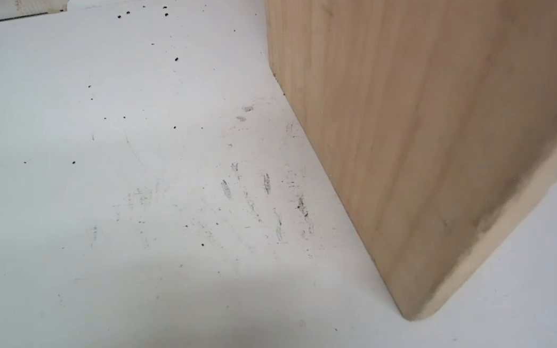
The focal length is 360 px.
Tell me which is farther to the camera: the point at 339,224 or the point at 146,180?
the point at 146,180

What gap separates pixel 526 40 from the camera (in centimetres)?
7.5

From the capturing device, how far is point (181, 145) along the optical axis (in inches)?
9.53

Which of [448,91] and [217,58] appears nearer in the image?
[448,91]

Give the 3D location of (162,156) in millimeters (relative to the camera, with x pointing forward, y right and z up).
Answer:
(237, -79, 11)

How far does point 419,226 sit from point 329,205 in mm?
78

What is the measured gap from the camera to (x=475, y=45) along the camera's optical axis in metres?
0.09

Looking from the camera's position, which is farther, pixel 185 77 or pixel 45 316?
pixel 185 77

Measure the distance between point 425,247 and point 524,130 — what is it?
0.06 m

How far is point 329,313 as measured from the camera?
0.17 meters

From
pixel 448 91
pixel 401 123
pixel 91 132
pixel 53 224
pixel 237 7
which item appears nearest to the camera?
pixel 448 91

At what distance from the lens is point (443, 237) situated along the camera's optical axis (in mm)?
122

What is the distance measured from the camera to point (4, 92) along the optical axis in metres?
0.29

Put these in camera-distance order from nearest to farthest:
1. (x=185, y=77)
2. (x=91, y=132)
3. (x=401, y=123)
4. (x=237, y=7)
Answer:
1. (x=401, y=123)
2. (x=91, y=132)
3. (x=185, y=77)
4. (x=237, y=7)

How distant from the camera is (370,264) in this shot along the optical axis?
0.614 feet

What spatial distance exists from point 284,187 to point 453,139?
124 millimetres

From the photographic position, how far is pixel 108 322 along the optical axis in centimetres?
17.5

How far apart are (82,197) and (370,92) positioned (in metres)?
0.18

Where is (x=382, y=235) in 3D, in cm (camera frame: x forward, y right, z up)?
(16.7, 4.6, -2.6)

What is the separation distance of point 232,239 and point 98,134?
0.440 ft

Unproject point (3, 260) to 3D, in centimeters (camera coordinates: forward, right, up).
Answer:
(19.7, -16.1, -4.8)

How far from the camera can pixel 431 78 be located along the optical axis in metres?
0.10

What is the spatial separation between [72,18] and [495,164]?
38.7 centimetres
